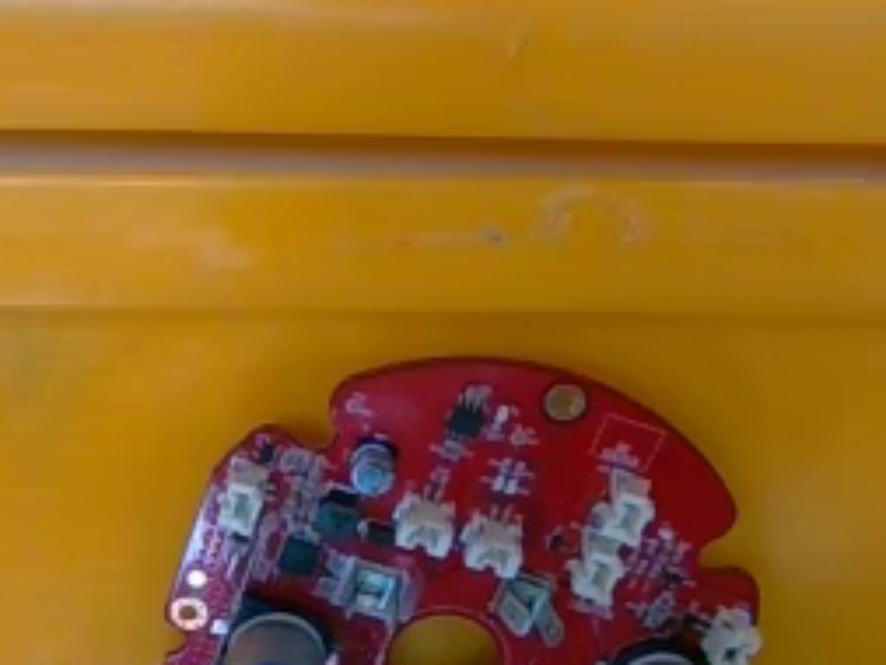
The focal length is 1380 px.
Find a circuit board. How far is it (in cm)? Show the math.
Position in the image: (572, 530)
Endpoints: (173, 595), (754, 595)
Size in pixels = 754 - 173 = 581 px
Physical size ≈ 9.3 cm
Distance from the camera = focal length * physical size / size in pixels = 1380 * 9.3 / 581 = 22.1 cm
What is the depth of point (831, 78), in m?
0.141
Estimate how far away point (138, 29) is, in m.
0.138
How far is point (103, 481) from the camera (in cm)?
22.1
